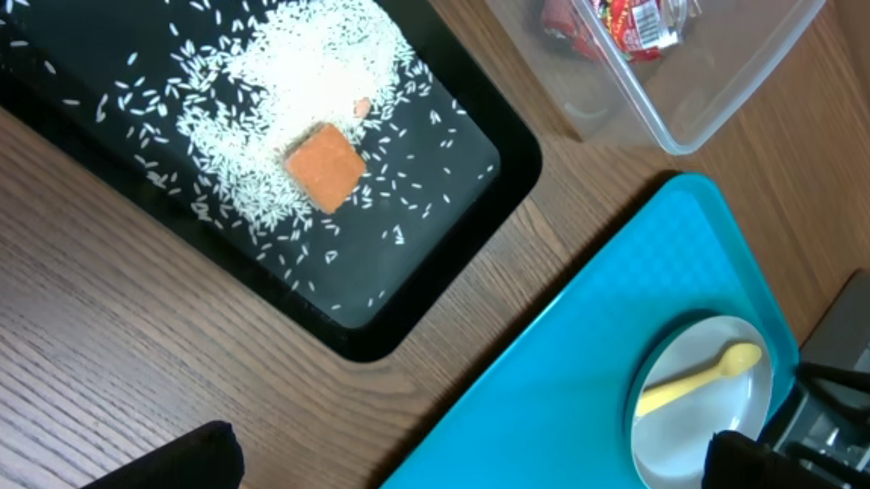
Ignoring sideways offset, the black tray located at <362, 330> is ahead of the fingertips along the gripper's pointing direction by 8.4 inches.
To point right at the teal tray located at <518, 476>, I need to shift 1.5 inches right and 10.4 inches down.
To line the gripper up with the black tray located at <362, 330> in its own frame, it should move 3.0 inches left and 4.3 inches down.
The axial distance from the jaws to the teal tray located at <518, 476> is 8.9 inches.
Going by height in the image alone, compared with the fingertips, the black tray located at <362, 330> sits higher.
